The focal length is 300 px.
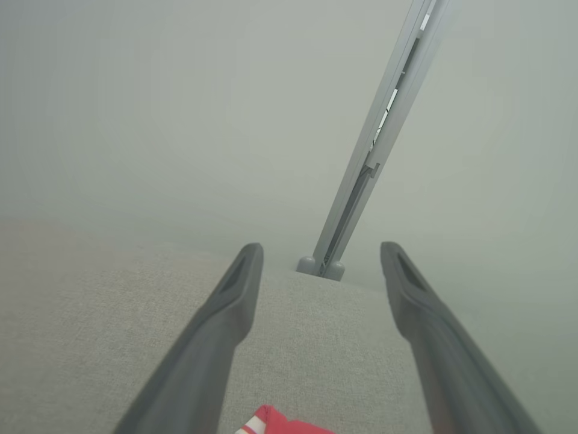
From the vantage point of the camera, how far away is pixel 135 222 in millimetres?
722

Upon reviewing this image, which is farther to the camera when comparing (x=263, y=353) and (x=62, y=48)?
(x=62, y=48)

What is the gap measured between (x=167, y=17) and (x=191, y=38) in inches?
1.92

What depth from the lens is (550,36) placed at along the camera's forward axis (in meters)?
0.502

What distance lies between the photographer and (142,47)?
57.0cm

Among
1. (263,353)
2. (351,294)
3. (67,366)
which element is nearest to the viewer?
(67,366)

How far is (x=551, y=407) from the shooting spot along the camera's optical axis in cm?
29.4

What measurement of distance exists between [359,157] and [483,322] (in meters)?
0.395

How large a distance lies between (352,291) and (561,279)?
734mm

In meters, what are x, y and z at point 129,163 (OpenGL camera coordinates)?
(-0.333, 0.114, -0.665)

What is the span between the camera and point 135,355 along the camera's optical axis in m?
0.247

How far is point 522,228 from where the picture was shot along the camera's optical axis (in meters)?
0.664

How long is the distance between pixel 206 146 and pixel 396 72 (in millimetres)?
407

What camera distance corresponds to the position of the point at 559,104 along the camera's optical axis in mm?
546

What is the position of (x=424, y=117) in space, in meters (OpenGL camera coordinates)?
(0.284, 0.210, -0.589)

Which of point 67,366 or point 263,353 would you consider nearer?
point 67,366

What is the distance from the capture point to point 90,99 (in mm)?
616

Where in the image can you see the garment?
[279, 423]
